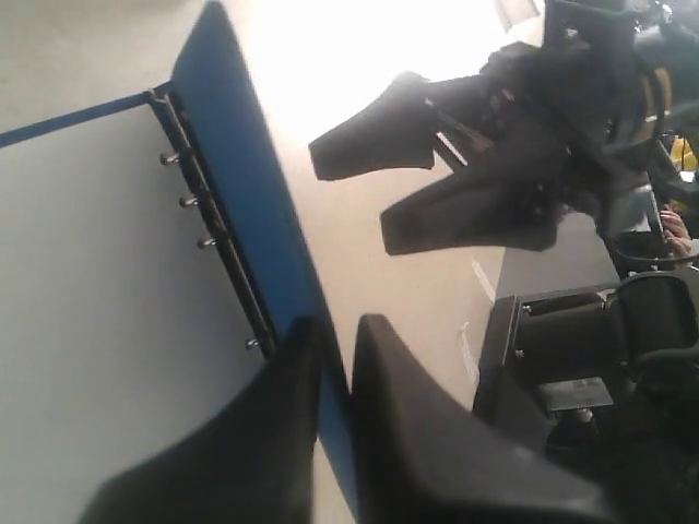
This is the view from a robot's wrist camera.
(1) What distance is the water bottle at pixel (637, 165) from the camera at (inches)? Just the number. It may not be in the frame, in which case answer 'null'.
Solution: null
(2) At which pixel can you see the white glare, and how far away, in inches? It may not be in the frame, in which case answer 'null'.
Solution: (327, 56), 18.4 inches
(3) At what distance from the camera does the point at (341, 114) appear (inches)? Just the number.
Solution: 18.0
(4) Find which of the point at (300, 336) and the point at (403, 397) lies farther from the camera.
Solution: point at (300, 336)
